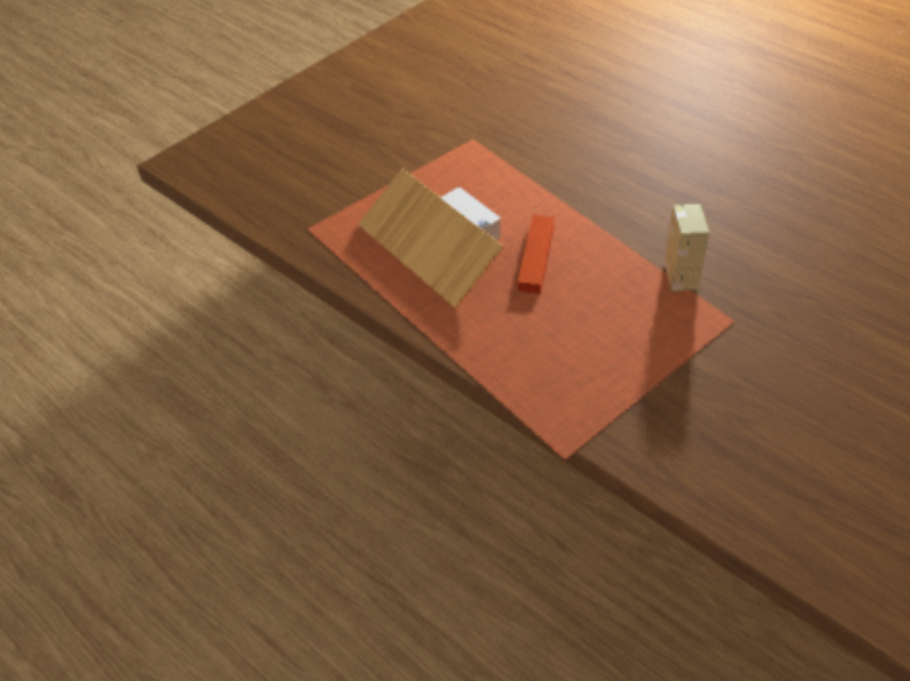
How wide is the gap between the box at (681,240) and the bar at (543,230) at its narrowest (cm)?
Approx. 13.2 cm
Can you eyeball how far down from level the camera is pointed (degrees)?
Approx. 49 degrees
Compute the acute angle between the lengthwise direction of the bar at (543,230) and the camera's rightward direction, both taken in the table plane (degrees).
Approx. 78 degrees
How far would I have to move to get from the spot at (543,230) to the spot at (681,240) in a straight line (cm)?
Approx. 17.6 cm
